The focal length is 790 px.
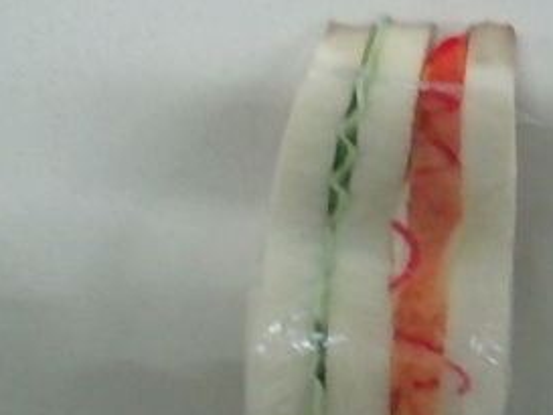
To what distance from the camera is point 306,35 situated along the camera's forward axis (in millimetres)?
193

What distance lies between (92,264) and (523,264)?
0.378 ft

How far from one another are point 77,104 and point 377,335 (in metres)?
0.103

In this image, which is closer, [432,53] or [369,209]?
[369,209]

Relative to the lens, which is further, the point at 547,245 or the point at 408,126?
the point at 547,245

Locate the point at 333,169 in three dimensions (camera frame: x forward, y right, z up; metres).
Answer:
(0.158, 0.012, 0.008)

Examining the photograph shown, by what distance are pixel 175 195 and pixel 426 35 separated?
0.076 meters

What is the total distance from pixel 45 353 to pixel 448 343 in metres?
0.128

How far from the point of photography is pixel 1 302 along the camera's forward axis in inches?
8.76

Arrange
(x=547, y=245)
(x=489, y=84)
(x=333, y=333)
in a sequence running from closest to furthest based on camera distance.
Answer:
(x=333, y=333), (x=489, y=84), (x=547, y=245)

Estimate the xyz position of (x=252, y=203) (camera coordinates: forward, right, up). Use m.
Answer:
(0.207, -0.006, 0.001)

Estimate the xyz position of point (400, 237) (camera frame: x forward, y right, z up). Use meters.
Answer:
(0.150, 0.024, -0.006)

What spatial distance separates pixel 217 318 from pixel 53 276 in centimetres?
4.5

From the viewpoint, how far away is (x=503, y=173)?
6.09 inches

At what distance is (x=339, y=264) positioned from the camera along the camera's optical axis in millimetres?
149

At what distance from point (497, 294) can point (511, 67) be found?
0.199 feet

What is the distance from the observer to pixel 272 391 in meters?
0.145

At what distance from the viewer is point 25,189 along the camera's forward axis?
0.696 ft

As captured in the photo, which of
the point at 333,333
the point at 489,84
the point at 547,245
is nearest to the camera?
the point at 333,333

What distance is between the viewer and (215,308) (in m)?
0.217

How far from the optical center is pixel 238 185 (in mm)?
206

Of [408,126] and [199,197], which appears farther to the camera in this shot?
[199,197]

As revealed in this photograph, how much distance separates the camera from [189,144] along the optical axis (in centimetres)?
20.4
